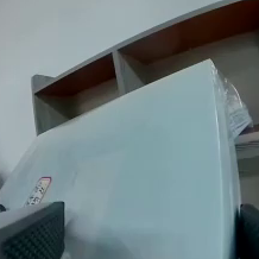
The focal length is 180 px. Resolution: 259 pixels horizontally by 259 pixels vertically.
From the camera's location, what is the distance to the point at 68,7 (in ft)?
2.042

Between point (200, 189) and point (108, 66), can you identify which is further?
point (108, 66)

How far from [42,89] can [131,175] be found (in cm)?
47.9

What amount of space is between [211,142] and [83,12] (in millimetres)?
686

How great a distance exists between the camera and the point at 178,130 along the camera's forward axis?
9.4cm

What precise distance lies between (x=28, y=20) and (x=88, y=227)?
1079 mm

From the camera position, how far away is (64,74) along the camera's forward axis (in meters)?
0.421

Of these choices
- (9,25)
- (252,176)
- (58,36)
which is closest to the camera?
(252,176)

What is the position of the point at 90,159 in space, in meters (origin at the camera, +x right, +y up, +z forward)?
(-0.026, -0.020, 0.119)

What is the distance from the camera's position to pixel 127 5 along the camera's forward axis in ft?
1.550

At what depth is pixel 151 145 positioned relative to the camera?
98 millimetres

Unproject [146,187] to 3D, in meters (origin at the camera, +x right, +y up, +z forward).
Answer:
(0.008, -0.028, 0.084)

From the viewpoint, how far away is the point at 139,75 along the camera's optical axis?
1.299 ft

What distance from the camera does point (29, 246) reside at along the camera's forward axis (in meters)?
0.058

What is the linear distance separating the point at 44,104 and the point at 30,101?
1.074ft

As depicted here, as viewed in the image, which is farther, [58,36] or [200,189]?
[58,36]

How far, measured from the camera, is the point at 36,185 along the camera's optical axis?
146 mm

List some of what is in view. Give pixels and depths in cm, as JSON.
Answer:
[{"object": "box", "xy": [142, 257], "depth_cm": 6.4}]
